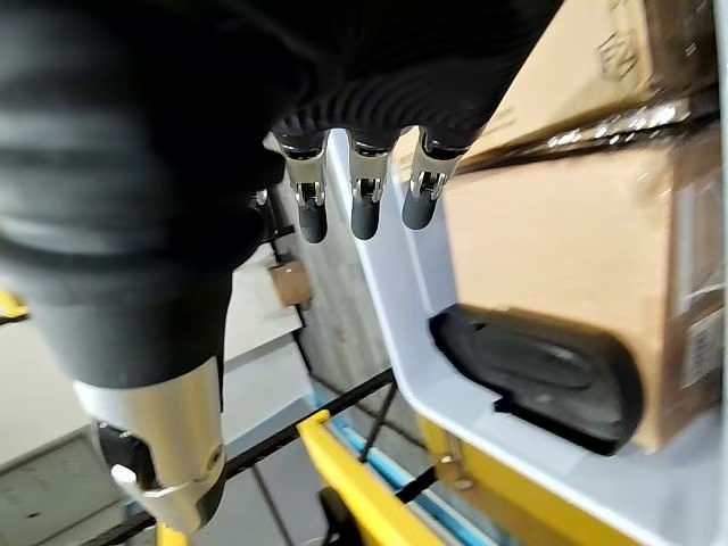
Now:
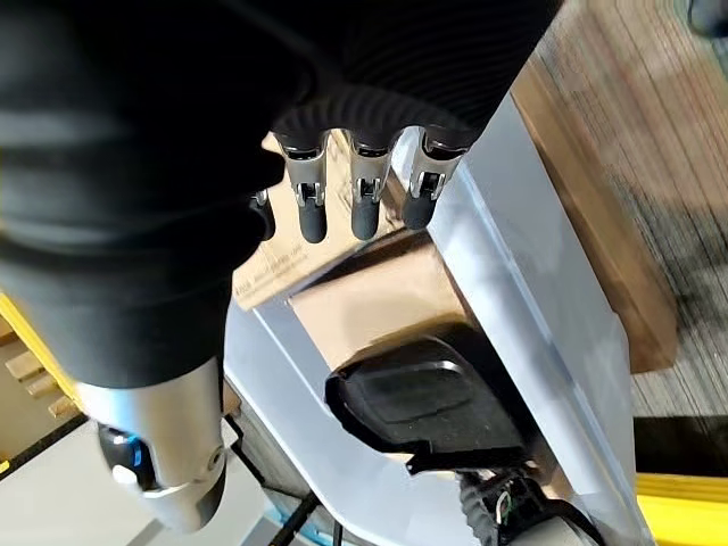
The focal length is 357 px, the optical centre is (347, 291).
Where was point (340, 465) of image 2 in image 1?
[425, 358]
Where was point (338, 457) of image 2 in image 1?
[425, 350]
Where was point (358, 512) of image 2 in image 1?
[429, 395]
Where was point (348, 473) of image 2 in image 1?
[429, 367]
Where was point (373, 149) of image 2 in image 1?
on the gripper
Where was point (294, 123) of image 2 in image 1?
on the gripper
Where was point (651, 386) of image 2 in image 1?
out of view
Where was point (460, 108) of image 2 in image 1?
on the gripper
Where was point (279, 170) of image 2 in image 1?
on the gripper
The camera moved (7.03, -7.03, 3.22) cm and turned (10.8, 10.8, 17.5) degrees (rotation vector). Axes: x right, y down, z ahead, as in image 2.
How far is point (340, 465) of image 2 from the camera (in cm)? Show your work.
Same point in image 1: (425, 358)
Lens distortion: small
Without the rotation = (425, 358) rotated by (-10.8, -10.8, -17.5) degrees = (387, 410)
Shift in y = 410 - 465 = -55 px
Pixels from centre = 410 - 291 = 119 px
Depth = (focal length × move down - pixels from centre × move ahead) / shift = (357 × (-7.03) - 119 × 3.22) / (-55) = (-2509.71 - 383.18) / (-55) = -2892.89 / (-55) = 52.6 cm
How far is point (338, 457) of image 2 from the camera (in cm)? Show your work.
Same point in image 1: (425, 350)
Lens distortion: small
Without the rotation = (425, 350) rotated by (-10.8, -10.8, -17.5) degrees = (384, 402)
Shift in y = 402 - 457 = -55 px
Pixels from centre = 402 - 291 = 111 px
Depth = (focal length × move down - pixels from centre × move ahead) / shift = (357 × (-7.03) - 111 × 3.22) / (-55) = (-2509.71 - 357.42) / (-55) = -2867.13 / (-55) = 52.1 cm
